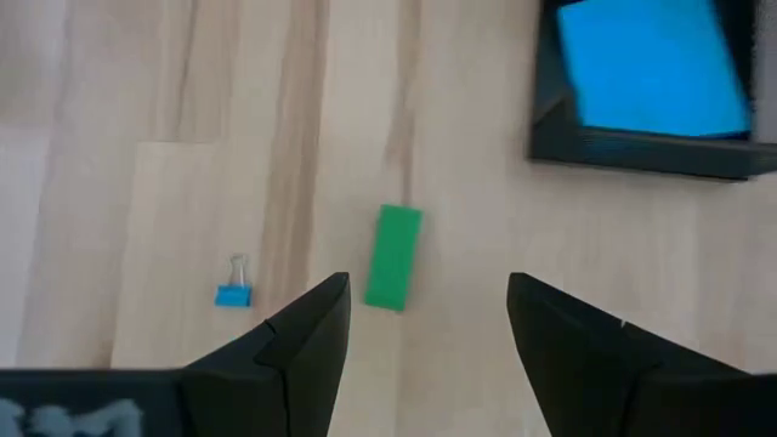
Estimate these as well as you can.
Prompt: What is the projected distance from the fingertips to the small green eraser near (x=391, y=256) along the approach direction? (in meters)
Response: Roughly 0.071 m ahead of the tips.

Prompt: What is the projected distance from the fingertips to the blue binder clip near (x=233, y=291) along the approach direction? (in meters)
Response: Roughly 0.070 m ahead of the tips.

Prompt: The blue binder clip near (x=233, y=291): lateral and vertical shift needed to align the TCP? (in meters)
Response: 0.087 m to the left and 0.044 m down to line up with the blue binder clip near (x=233, y=291).

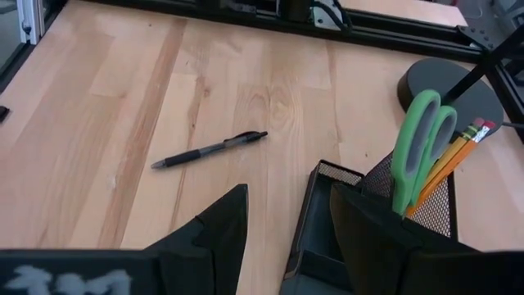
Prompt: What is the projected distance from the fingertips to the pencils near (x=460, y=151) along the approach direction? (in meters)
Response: Roughly 0.110 m ahead of the tips.

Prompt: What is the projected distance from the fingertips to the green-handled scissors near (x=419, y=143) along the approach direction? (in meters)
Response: Roughly 0.091 m ahead of the tips.

